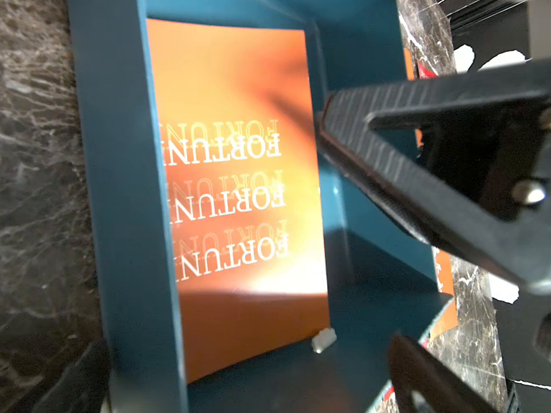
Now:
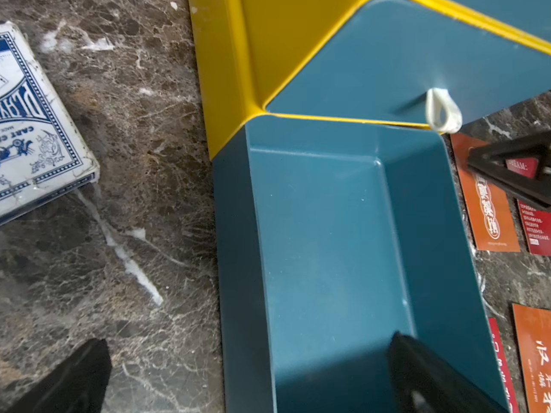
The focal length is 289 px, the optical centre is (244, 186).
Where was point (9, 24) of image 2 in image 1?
out of view
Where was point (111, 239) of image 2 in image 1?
out of view
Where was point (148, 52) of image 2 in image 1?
out of view
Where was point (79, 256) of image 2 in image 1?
out of view
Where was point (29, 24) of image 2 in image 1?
out of view
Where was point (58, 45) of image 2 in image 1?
out of view
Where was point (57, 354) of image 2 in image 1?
out of view
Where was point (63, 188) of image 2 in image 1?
out of view
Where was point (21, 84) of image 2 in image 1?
out of view
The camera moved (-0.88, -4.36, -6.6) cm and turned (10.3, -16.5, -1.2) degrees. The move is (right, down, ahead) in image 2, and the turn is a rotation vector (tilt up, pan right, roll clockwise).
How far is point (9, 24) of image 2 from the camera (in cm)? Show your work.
Match in image 1: out of view, so can't triangulate
Estimated depth ≈ 15.9 cm
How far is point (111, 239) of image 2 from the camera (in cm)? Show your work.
Match in image 1: out of view, so can't triangulate
Estimated depth ≈ 17.1 cm
